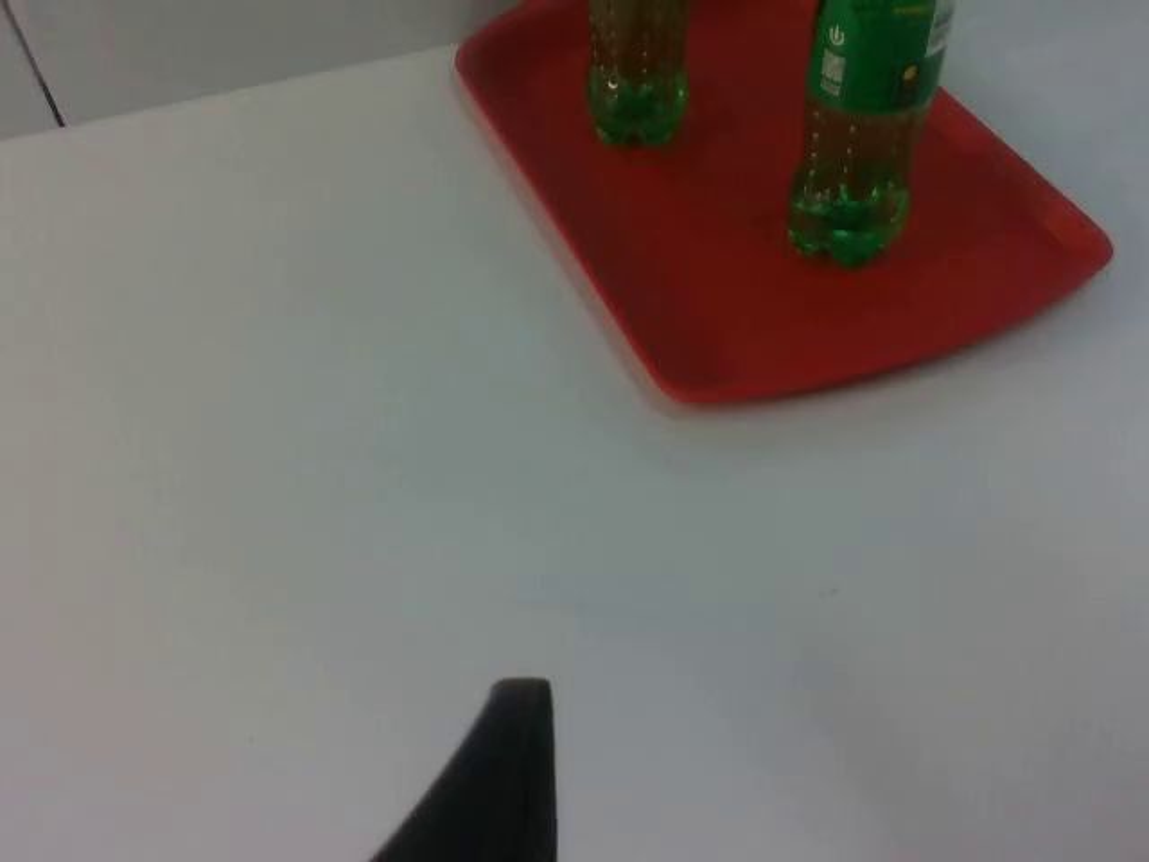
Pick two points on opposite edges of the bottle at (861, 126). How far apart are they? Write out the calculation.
True span ~ 5.3 cm
Edges: (804, 118), (916, 135)
Apparent span = sqrt((916 - 804)**2 + (135 - 118)**2) = 113 px
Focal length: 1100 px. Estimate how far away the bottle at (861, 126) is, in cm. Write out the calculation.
Distance from the camera = focal length * true span / apparent span = 1100 * 5.3 / 113 = 51.6 cm
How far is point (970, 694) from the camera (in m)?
0.419
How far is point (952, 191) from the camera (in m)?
0.613
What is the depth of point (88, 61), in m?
0.646
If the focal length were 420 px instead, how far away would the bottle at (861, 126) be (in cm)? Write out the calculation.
Distance from the camera = focal length * true span / apparent span = 420 * 5.3 / 113 = 19.7 cm
